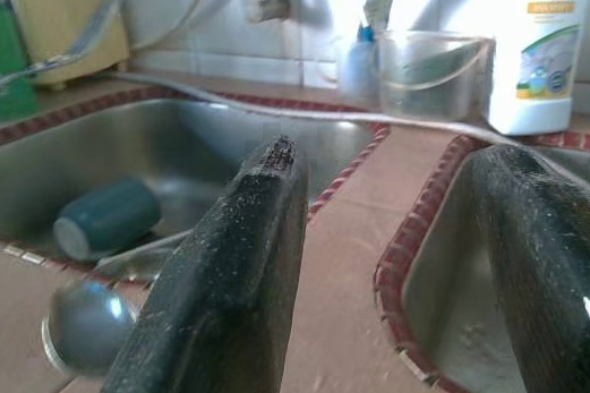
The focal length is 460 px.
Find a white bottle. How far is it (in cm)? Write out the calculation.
Pixel: (530, 71)
Edge pixels: (509, 3), (584, 16)
Apparent span = √((584 − 509)² + (16 − 3)²) = 76 px
Real span ≈ 7.0 cm
Depth = focal length × real span ÷ apparent span = 460 × 7.0 ÷ 76 = 42.4 cm
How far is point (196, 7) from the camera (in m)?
0.675
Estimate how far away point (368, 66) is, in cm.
52.7
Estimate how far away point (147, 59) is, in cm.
74.7
